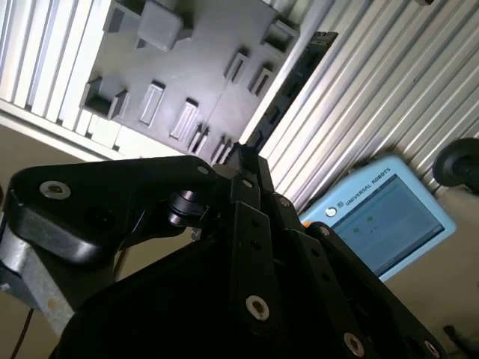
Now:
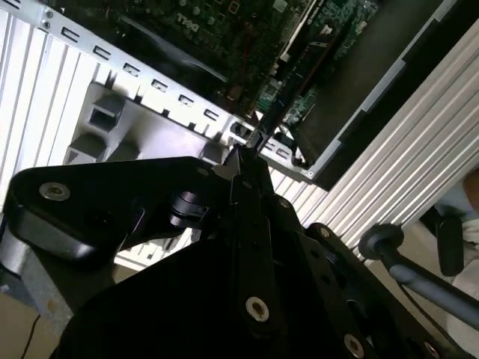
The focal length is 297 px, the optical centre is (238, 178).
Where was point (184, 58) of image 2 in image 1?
out of view
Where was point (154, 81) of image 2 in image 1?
out of view
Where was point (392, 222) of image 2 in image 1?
[475, 136]
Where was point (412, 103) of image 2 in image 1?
out of view
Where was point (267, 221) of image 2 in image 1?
on the gripper
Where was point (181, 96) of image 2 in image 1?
out of view
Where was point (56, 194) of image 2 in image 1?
on the gripper
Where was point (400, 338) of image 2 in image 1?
on the gripper
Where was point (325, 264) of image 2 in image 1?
on the gripper
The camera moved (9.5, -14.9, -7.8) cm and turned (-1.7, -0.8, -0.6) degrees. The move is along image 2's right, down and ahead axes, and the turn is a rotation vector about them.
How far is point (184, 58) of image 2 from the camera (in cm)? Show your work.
Same point in image 1: out of view, so can't triangulate
Depth ≈ 22.7 cm
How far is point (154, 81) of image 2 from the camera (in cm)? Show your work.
Same point in image 1: out of view, so can't triangulate
Depth ≈ 21.9 cm
